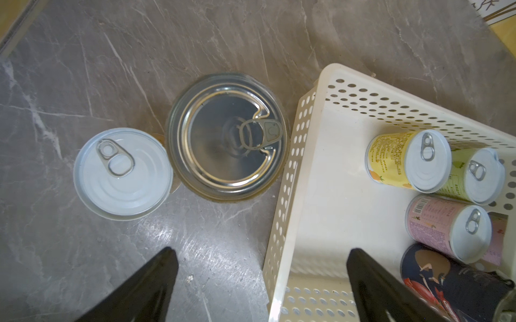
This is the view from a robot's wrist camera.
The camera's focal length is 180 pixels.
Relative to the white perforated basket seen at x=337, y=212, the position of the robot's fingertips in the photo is lower.
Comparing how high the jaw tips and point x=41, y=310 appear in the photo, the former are higher.
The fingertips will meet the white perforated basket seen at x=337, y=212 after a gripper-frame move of 11.8 centimeters to the right, 10.6 centimeters down and 14.3 centimeters forward.
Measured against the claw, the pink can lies right.
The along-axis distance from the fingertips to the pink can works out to 11.6 centimeters.
